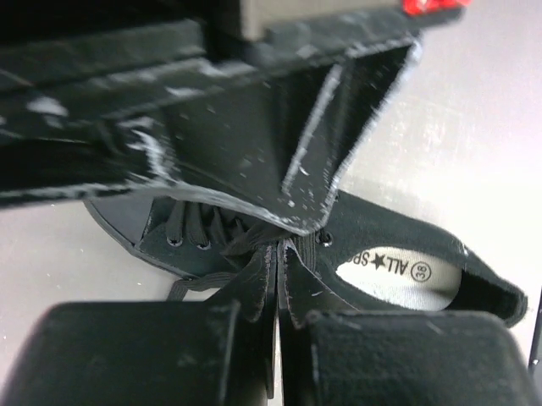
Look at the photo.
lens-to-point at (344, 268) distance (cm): 21
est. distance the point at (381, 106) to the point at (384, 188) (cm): 16
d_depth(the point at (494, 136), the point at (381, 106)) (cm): 15
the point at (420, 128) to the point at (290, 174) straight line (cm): 18
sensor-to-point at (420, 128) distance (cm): 23
